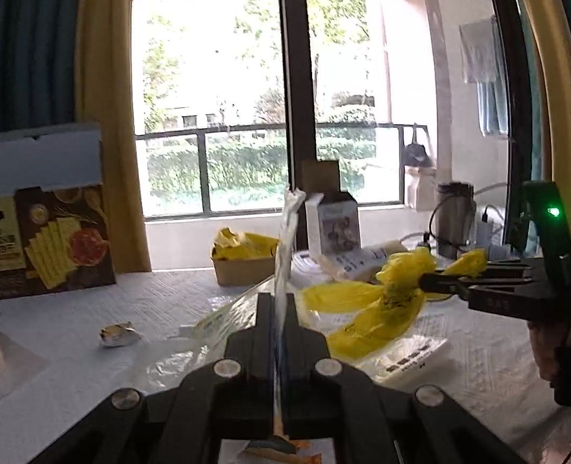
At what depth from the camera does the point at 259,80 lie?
1.724m

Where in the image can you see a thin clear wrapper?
[290, 227]

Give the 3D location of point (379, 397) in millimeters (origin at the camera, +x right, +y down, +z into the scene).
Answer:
(23, 40, 70)

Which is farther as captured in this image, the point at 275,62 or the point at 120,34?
the point at 275,62

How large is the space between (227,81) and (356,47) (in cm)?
112.0

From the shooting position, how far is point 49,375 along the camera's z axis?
1.055ft

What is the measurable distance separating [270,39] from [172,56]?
0.581 meters

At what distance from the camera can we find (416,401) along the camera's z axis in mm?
66

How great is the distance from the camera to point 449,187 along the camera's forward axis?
65.1cm

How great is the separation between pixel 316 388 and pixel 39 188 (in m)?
0.663

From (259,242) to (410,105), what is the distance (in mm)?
2199

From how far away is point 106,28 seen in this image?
0.555 metres

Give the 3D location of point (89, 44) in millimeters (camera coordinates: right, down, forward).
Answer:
(-448, -429, 565)

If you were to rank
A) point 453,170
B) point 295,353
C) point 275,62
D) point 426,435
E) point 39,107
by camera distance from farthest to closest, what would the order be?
point 453,170 → point 275,62 → point 39,107 → point 295,353 → point 426,435

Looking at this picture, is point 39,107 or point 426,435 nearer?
point 426,435

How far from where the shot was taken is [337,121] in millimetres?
2400

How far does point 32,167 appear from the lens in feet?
1.831

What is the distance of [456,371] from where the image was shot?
0.337 metres
